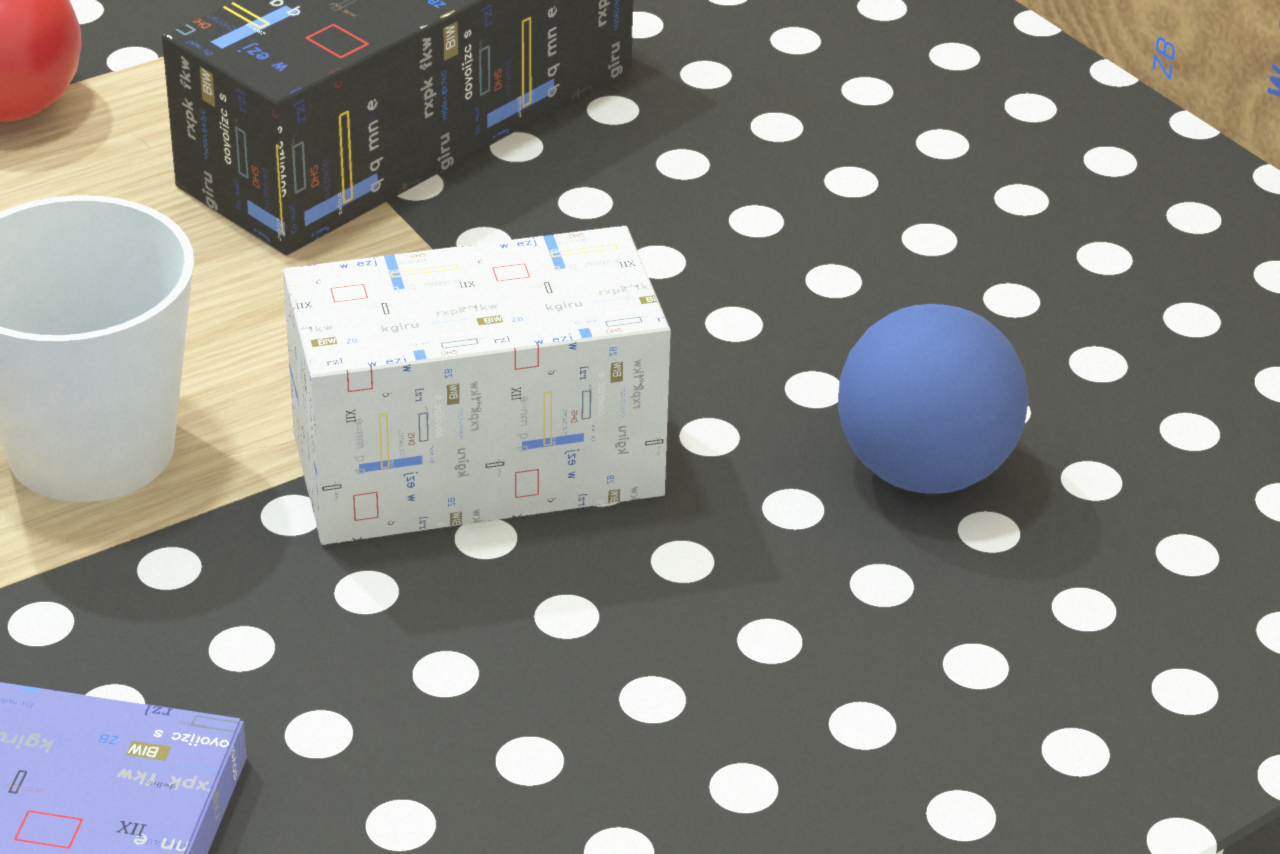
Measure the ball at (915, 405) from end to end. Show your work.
Physical size ~ 6.5 cm
Opposite edges: (847, 440), (1016, 356)
Size in the image = sqrt((1016 - 847)**2 + (440 - 356)**2) = 189 px
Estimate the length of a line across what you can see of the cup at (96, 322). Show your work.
Physical size ~ 10.7 cm
Opposite edges: (96, 500), (97, 196)
Size in the image = sqrt((97 - 96)**2 + (500 - 196)**2) = 304 px
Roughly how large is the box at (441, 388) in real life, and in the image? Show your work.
Physical size ~ 13.3 cm
Opposite edges: (292, 407), (668, 360)
Size in the image = sqrt((668 - 292)**2 + (407 - 360)**2) = 379 px
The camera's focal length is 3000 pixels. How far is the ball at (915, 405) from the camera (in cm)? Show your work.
Depth = focal length * physical size / size in the image = 3000 * 6.5 / 189 = 103.2 cm
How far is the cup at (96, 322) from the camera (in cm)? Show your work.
Depth = focal length * physical size / size in the image = 3000 * 10.7 / 304 = 105.6 cm
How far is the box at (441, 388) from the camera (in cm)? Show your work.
Depth = focal length * physical size / size in the image = 3000 * 13.3 / 379 = 105.3 cm
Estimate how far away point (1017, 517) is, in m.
1.058
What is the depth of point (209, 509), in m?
1.052
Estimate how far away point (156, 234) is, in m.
1.051
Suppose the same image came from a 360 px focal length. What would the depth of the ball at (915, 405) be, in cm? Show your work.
Depth = focal length * physical size / size in the image = 360 * 6.5 / 189 = 12.4 cm
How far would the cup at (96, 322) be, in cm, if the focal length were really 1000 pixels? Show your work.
Depth = focal length * physical size / size in the image = 1000 * 10.7 / 304 = 35.2 cm
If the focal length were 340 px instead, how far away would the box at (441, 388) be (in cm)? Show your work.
Depth = focal length * physical size / size in the image = 340 * 13.3 / 379 = 11.9 cm
